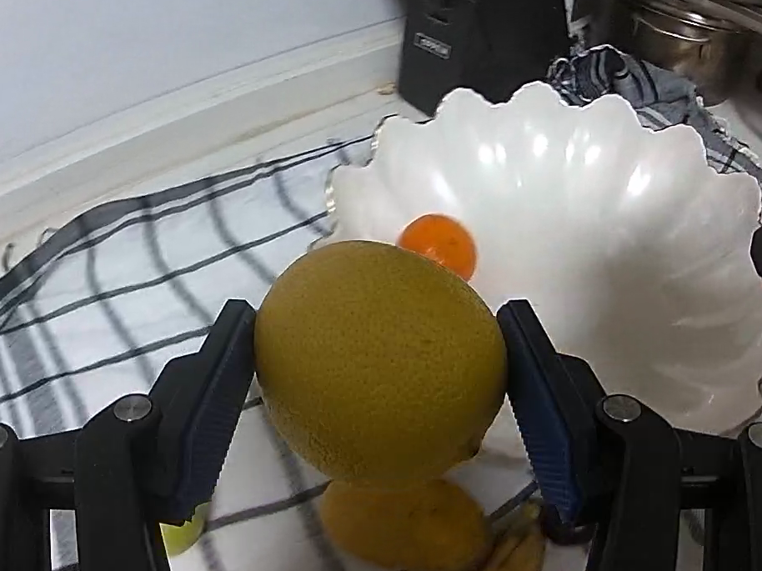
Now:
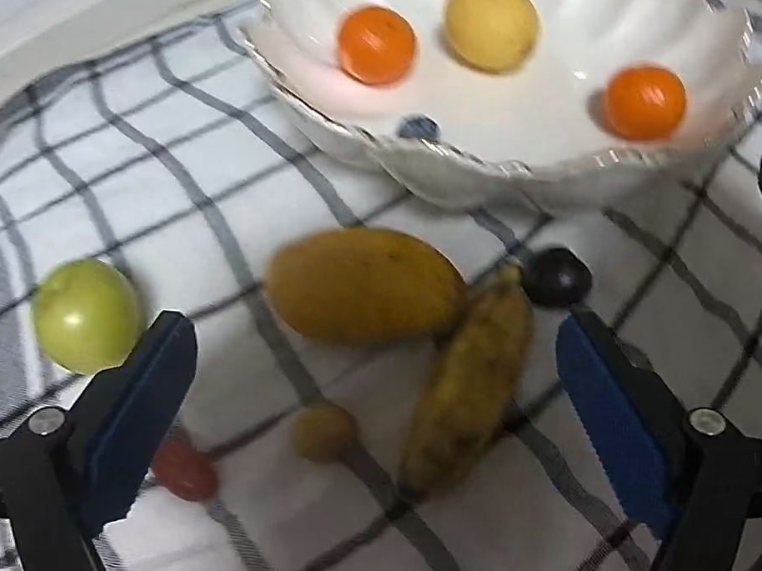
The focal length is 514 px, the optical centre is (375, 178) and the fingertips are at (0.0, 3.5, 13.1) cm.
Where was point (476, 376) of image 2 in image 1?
out of view
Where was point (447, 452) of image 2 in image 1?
out of view
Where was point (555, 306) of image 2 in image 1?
[565, 544]
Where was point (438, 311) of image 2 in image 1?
[467, 558]
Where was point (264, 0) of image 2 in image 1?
[330, 192]
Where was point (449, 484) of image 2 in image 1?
out of view
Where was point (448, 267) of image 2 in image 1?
[480, 520]
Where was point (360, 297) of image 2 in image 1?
[404, 541]
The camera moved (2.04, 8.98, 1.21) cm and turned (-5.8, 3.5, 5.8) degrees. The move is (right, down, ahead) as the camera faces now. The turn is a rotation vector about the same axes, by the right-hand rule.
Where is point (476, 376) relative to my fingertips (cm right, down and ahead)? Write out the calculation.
Same point in image 1: out of view, so can't triangulate
Depth ≈ 16.0 cm
Right of the camera ≈ 3.4 cm
Down from the camera ≈ 6.6 cm
From the fingertips = (right, down, depth) − fingertips = (3.4, 6.6, 16.0) − (0.0, 3.5, 13.1) = (3.4, 3.1, 2.9) cm
Between the fingers? no
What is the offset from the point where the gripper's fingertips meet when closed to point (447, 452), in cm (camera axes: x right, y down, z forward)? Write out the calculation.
Same point in image 1: out of view, so can't triangulate
Depth ≈ 14.3 cm
Right of the camera ≈ 2.2 cm
Down from the camera ≈ 8.5 cm
From the fingertips = (right, down, depth) − fingertips = (2.2, 8.5, 14.3) − (0.0, 3.5, 13.1) = (2.2, 5.0, 1.2) cm
Between the fingers? no
